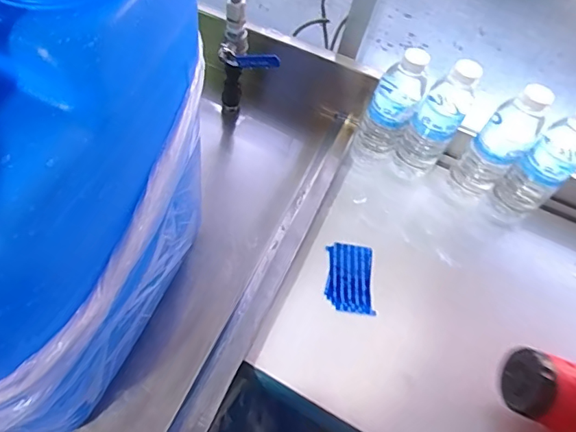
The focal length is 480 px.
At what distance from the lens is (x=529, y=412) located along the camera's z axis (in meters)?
0.568

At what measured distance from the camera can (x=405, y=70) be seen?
0.629 meters

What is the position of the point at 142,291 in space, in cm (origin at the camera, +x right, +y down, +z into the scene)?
(-13.6, 6.8, 42.9)

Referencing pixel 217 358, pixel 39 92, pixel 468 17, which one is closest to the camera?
pixel 39 92

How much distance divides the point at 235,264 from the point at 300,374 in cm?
15.3

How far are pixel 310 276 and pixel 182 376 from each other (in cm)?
21.7

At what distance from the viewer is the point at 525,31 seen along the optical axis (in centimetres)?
60.4

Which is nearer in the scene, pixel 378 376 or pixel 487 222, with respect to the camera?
pixel 378 376

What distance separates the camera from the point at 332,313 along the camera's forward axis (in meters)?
0.655

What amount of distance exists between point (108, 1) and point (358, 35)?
48.7 centimetres

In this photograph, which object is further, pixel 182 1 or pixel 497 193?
pixel 497 193

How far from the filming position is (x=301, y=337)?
2.070ft

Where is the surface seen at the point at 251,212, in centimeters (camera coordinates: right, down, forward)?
(-7.8, -1.0, 93.2)

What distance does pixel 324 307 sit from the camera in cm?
65.6

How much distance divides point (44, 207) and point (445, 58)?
1.912ft

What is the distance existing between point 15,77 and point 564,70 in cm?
61.7

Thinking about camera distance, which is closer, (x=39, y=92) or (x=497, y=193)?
(x=39, y=92)

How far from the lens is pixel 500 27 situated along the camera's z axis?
0.611 m

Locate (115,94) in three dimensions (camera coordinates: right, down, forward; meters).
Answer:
(-0.107, -0.075, 0.277)

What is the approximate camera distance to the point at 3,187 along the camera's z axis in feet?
0.771

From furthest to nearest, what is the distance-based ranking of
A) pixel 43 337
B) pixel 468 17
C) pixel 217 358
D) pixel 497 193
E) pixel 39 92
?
pixel 497 193 > pixel 468 17 > pixel 217 358 > pixel 43 337 > pixel 39 92

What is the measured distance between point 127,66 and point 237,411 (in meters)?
0.898

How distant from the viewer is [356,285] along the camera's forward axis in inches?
26.64
